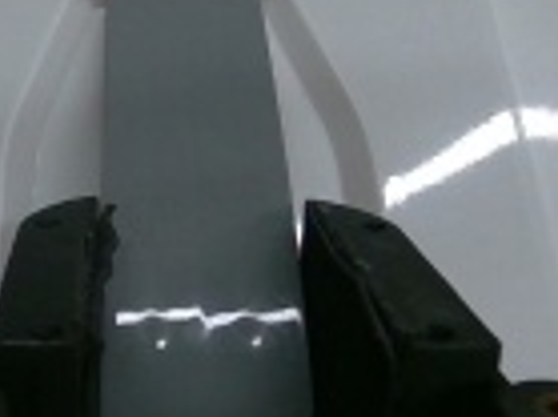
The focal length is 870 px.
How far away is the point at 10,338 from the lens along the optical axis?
74 millimetres

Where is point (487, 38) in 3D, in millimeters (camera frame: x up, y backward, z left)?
(36, -195, -43)

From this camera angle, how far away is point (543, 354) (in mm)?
164

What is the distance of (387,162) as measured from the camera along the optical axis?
0.576 ft

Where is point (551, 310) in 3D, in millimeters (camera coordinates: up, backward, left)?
(-19, -171, -49)

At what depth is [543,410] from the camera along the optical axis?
0.244 feet

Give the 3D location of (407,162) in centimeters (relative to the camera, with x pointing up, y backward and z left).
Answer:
(0.9, -17.7, -2.4)

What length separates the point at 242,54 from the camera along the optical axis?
0.159 m

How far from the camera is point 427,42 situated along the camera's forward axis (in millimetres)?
190

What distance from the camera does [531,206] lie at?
0.591 ft

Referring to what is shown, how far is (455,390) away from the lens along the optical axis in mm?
78

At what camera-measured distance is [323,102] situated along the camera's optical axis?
178 mm
